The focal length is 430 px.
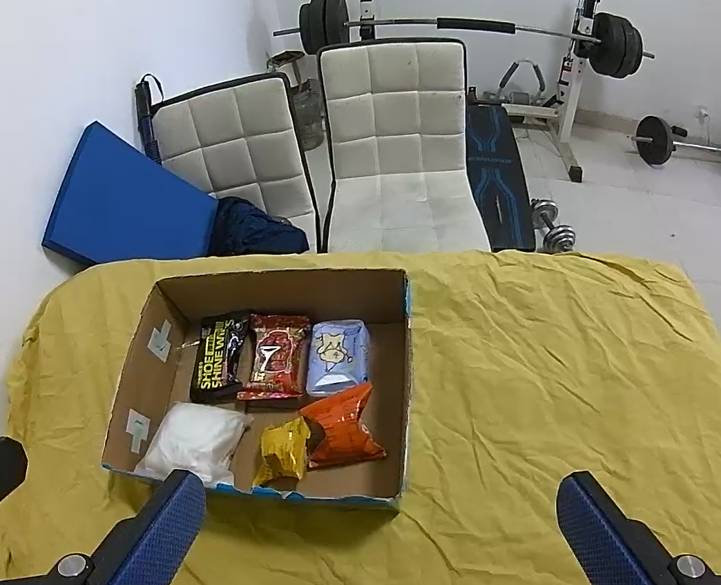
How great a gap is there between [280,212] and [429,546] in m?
0.925

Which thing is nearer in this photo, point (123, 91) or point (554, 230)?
point (123, 91)

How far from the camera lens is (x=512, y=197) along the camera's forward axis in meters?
1.491

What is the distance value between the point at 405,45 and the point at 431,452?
3.093 ft

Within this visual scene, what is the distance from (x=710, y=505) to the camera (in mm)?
339

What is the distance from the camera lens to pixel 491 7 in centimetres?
158.2

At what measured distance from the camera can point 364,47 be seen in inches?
37.08

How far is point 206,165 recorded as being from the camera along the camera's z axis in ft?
3.288

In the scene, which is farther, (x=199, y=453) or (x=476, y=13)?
(x=476, y=13)

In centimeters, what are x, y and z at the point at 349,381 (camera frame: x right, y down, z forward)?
(-1.2, 9.5, 44.8)

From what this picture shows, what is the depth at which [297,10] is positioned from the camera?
1692 mm

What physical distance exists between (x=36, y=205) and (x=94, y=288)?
209mm

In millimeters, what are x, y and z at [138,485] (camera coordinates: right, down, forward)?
(-272, 222, 425)

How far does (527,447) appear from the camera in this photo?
43.2 centimetres

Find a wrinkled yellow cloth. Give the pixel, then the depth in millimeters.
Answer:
(521, 437), 440 millimeters

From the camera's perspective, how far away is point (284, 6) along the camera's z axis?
1.679 meters

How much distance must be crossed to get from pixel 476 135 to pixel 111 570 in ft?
5.993

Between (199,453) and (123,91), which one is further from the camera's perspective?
(123,91)
